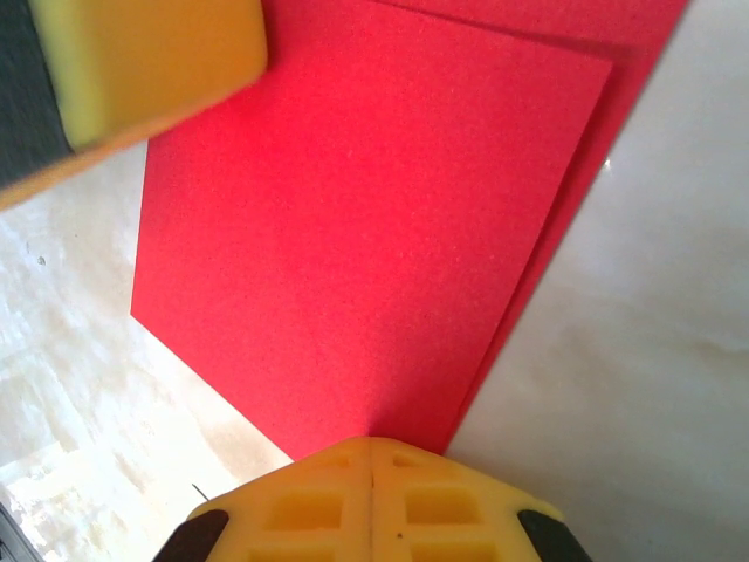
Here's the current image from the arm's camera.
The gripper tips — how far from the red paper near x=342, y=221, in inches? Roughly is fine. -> 2 in
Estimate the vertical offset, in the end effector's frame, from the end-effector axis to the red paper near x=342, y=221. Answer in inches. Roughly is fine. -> up 2 in
